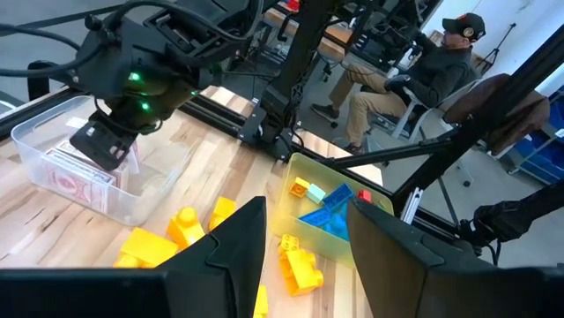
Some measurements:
how much the gripper must go left-right, up-down and front-back for touching the yellow block near 147,250, in millimeters?
left by 192; down by 183; forward by 216

Check the distance from my fingertips to the yellow tray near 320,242. Give it in millimeters.
425

